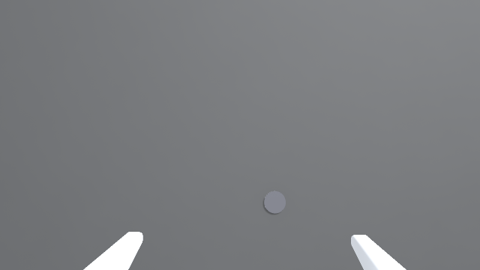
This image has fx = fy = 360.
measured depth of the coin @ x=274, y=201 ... 343 mm
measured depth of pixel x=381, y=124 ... 366 mm
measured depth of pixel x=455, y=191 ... 366 mm
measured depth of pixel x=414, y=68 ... 377 mm
